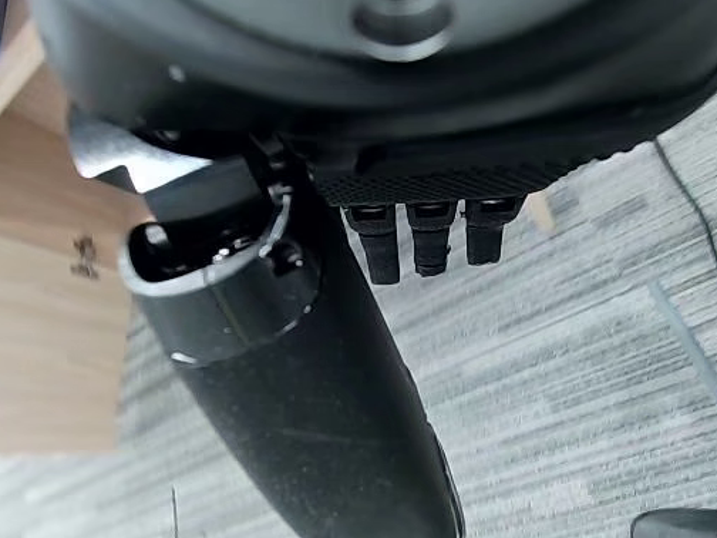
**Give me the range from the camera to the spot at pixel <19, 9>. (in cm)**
70.3

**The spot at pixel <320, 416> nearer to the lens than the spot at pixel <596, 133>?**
no

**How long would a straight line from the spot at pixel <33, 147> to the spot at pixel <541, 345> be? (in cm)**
102.4

